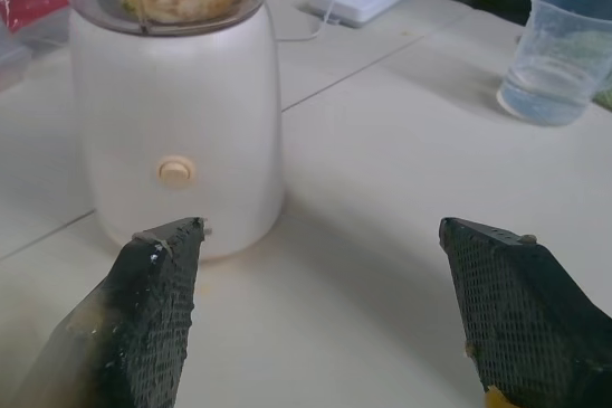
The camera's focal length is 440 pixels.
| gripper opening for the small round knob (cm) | 2.0 |
